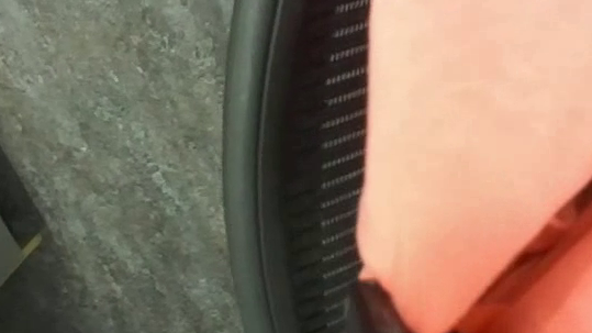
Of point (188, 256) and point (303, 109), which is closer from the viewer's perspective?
point (303, 109)

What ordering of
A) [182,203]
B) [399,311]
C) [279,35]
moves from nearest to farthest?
[399,311] < [279,35] < [182,203]

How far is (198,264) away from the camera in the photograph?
1784 mm

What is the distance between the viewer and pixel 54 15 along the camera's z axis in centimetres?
155.3

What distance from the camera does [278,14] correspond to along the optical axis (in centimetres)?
28.7

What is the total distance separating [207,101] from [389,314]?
1.42 m

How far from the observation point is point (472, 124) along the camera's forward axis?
162mm

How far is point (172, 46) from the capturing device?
59.38 inches

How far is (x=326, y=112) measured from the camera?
0.33 m

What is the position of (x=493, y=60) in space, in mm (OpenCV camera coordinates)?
(38, -20, 162)

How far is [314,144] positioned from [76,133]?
1438 millimetres

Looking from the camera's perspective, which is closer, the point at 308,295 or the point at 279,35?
the point at 279,35

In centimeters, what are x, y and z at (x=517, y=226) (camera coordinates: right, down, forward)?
(4.4, 1.2, 16.3)

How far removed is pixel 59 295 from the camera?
2.00 metres

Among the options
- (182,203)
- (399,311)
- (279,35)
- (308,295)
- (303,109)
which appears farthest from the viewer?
(182,203)

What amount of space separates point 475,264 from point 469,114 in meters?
0.03

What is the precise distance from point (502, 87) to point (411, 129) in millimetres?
19

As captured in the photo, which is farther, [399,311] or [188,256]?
[188,256]

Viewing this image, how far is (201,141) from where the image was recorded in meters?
1.60

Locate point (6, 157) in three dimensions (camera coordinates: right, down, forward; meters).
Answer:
(-0.659, -0.021, 1.795)

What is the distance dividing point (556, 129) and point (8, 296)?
2.10 m

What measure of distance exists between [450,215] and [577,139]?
0.03 meters

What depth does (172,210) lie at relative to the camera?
172.3 cm
